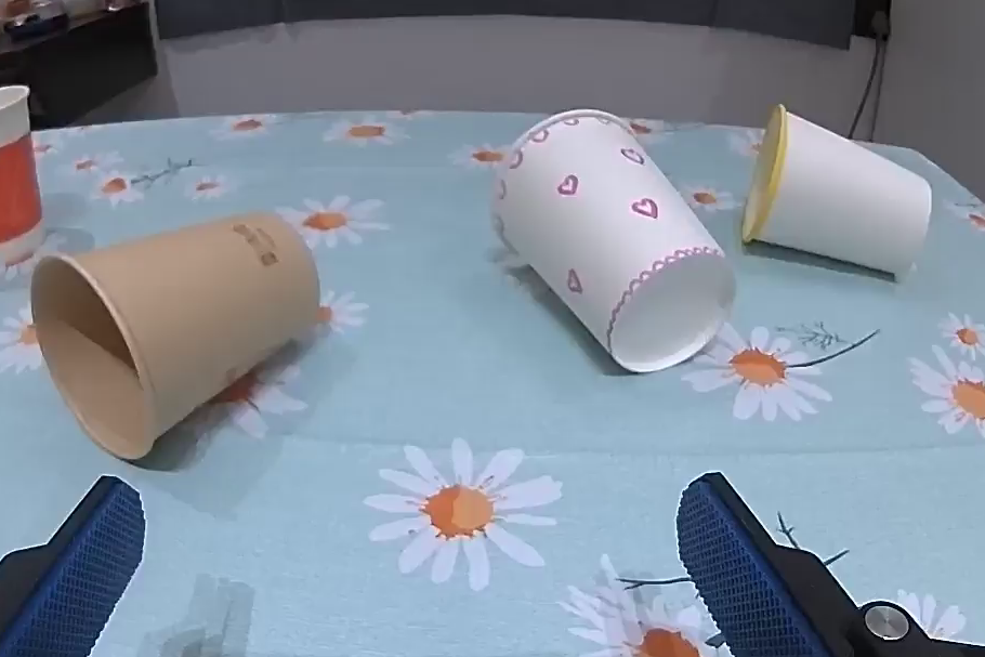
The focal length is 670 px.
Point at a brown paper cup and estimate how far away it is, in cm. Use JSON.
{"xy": [147, 325], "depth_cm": 17.9}
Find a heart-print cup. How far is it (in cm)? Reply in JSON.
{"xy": [587, 208], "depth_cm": 23.2}
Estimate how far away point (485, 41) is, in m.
0.969
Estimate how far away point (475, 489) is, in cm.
19.2
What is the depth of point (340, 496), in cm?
19.3
